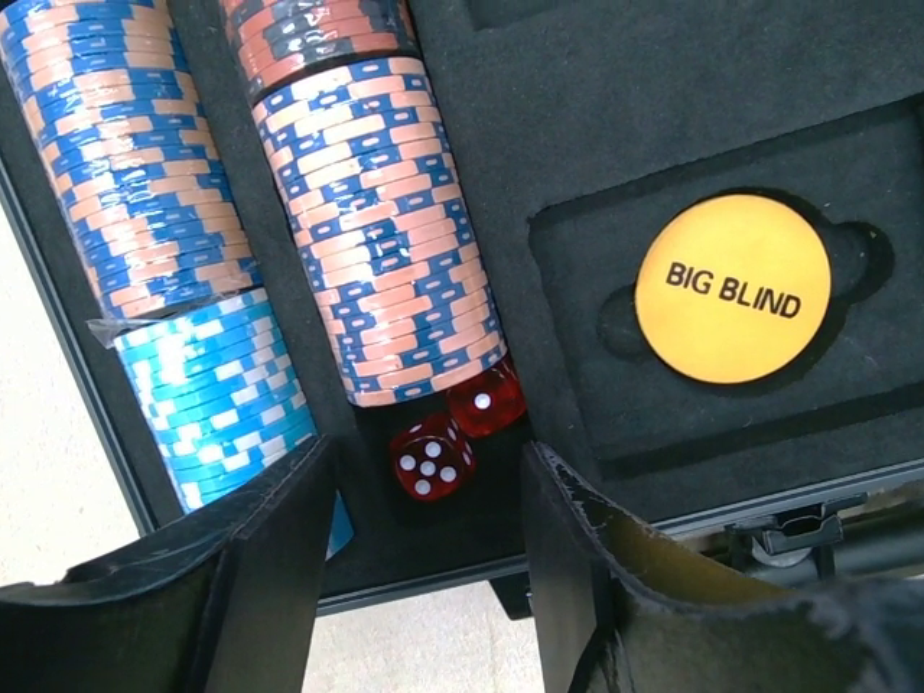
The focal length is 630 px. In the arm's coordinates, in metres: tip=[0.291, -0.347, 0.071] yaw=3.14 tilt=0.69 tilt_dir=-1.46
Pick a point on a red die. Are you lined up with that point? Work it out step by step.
Red die: at (430, 451)
Spot straight below the gripper: (433, 439)
Gap right in the picture ~ -0.001 m
Gap up in the picture ~ -0.003 m
Picture right, in the arm's axes = (cos(yaw), sin(yaw)) = (cos(3.14), sin(3.14)) = (-1.000, 0.002)
Picture up, in the arm's axes = (-sin(yaw), cos(yaw)) = (-0.002, -1.000)
Move = gap right * picture right + gap up * picture up = -0.001 * (-1.000, 0.002) + (-0.003) * (-0.002, -1.000) = (0.001, 0.003) m
Target = tip + move = (0.291, -0.347) + (0.001, 0.003) = (0.292, -0.344) m
Length of the move = sqrt(0.001**2 + 0.003**2) = 0.003 m
Lined up (within 0.02 m)? 0.003 < 0.02, so yes
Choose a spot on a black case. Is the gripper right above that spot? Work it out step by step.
Black case: at (631, 107)
Spot straight below the gripper: (433, 439)
Gap right in the picture ~ 0.044 m
Gap up in the picture ~ 0.078 m
Picture right, in the arm's axes = (cos(yaw), sin(yaw)) = (cos(3.14), sin(3.14)) = (-1.000, 0.002)
Picture up, in the arm's axes = (-sin(yaw), cos(yaw)) = (-0.002, -1.000)
Move = gap right * picture right + gap up * picture up = 0.044 * (-1.000, 0.002) + 0.078 * (-0.002, -1.000) = (-0.044, -0.078) m
Target = tip + move = (0.291, -0.347) + (-0.044, -0.078) = (0.247, -0.425) m
Length of the move = sqrt((-0.044)**2 + (-0.078)**2) = 0.090 m
Lined up (within 0.02 m)? 0.090 >= 0.02, so no
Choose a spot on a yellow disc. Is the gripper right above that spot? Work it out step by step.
Yellow disc: at (732, 277)
Spot straight below the gripper: (433, 439)
Gap right in the picture ~ 0.074 m
Gap up in the picture ~ 0.041 m
Picture right, in the arm's axes = (cos(yaw), sin(yaw)) = (cos(3.14), sin(3.14)) = (-1.000, 0.002)
Picture up, in the arm's axes = (-sin(yaw), cos(yaw)) = (-0.002, -1.000)
Move = gap right * picture right + gap up * picture up = 0.074 * (-1.000, 0.002) + 0.041 * (-0.002, -1.000) = (-0.074, -0.041) m
Target = tip + move = (0.291, -0.347) + (-0.074, -0.041) = (0.217, -0.388) m
Length of the move = sqrt((-0.074)**2 + (-0.041)**2) = 0.085 m
Lined up (within 0.02 m)? 0.085 >= 0.02, so no
